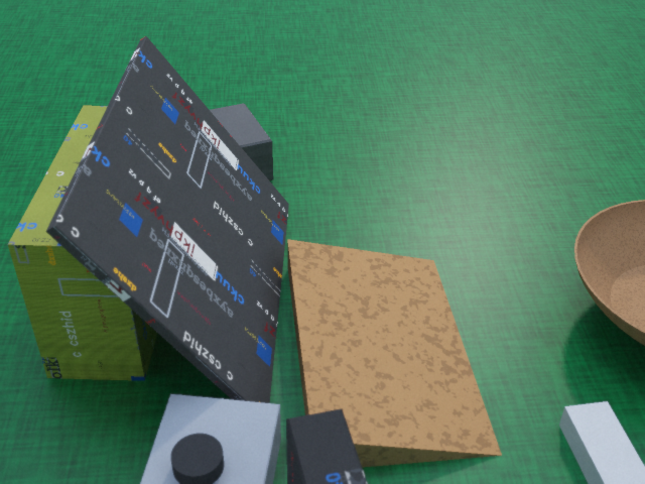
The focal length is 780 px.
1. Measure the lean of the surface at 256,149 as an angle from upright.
1°
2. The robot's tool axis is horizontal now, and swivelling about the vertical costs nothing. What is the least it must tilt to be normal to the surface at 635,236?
44°
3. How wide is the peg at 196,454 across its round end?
0.02 meters
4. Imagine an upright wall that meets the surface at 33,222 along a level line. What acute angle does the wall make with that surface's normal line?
0°
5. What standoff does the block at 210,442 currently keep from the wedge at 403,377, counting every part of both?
0.01 meters
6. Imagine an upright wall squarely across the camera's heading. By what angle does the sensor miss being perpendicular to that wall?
52°
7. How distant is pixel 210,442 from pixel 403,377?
0.09 meters
